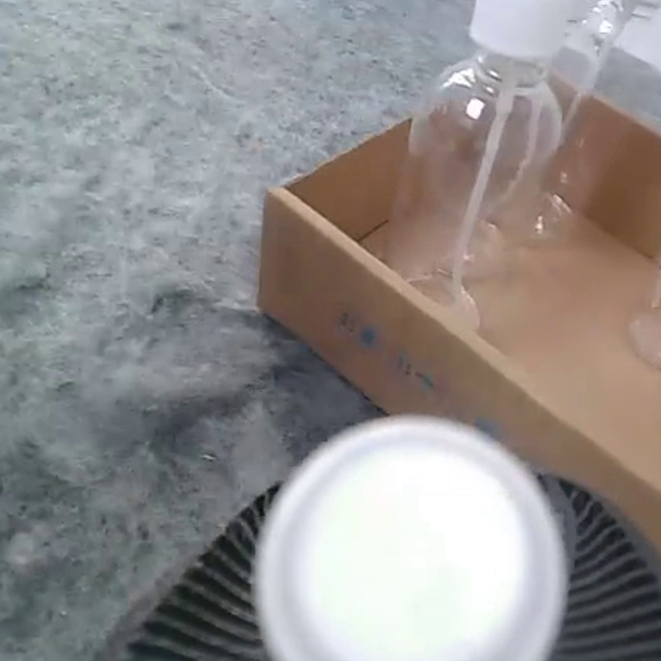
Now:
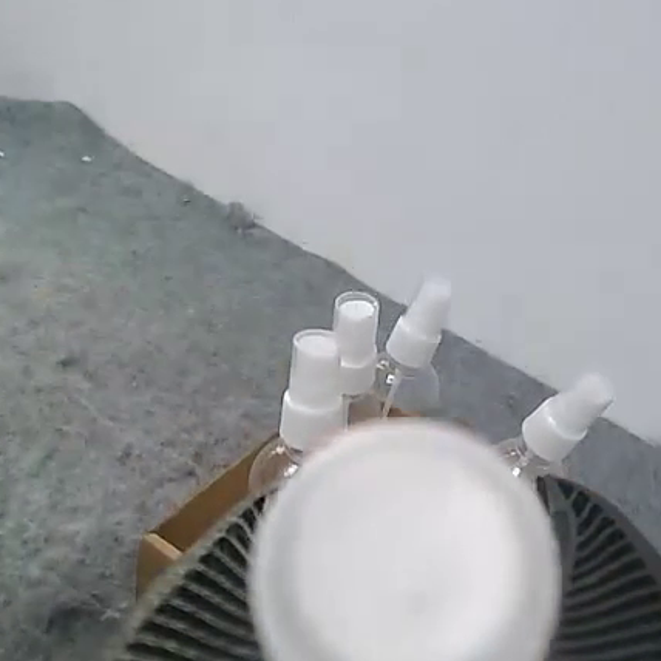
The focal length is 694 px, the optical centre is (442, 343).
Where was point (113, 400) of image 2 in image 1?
[228, 73]
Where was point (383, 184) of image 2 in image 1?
out of view
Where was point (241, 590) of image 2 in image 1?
on the gripper
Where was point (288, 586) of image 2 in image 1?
moved
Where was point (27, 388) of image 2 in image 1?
[127, 47]
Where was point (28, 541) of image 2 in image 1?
[131, 211]
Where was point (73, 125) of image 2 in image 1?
out of view
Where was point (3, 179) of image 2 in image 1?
out of view
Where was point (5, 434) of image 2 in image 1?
[102, 93]
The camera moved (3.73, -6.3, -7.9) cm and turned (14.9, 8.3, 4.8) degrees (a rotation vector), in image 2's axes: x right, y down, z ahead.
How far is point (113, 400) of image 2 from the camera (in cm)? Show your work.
Match in image 1: (228, 73)
Lens distortion: small
Corrected for the turn = (228, 73) rotated by (-14.9, -8.3, -4.8) degrees = (114, 279)
Disparity in y = 279 - 400 = -121 px
Pixels from centre = 279 - 343 = -64 px
Depth = (focal length * move down - pixels from centre * move ahead) / disparity = (694 * (-6.3) - (-64) * (-7.9)) / (-121) = (-4372.2 - 505.6) / (-121) = -4877.8 / (-121) = 40.3 cm
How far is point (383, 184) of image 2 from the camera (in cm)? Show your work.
Match in image 1: out of view, so can't triangulate
Depth by eye ~ 56.7 cm
